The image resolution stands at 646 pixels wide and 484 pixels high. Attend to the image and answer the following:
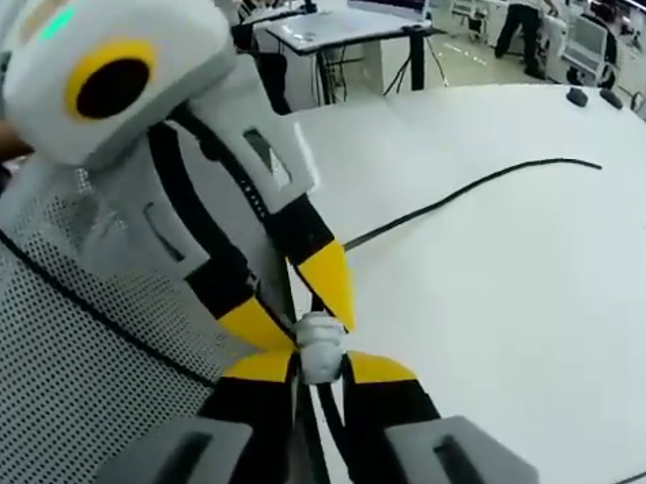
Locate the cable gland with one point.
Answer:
[323, 339]

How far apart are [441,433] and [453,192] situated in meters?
0.32

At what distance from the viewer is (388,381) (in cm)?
8.3

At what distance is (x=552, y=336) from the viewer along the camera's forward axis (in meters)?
0.20

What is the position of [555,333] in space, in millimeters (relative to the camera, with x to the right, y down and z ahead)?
(227, 94, 203)

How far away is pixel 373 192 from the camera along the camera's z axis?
344mm

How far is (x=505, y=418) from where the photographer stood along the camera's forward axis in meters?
0.17

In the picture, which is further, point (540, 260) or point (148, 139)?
point (540, 260)

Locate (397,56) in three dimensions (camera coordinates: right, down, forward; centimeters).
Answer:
(53.2, -130.9, 168.1)

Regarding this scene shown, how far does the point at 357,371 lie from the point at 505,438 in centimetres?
19.6

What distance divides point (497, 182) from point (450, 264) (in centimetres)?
15.5

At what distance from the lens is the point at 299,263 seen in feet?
0.38

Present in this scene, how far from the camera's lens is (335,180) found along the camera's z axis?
36.7 centimetres

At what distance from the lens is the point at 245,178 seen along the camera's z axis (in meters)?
0.11

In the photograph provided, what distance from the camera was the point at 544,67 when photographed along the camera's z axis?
6.933ft

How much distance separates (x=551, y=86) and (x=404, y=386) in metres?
0.88

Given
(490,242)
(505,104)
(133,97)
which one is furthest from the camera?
(505,104)

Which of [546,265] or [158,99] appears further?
[546,265]
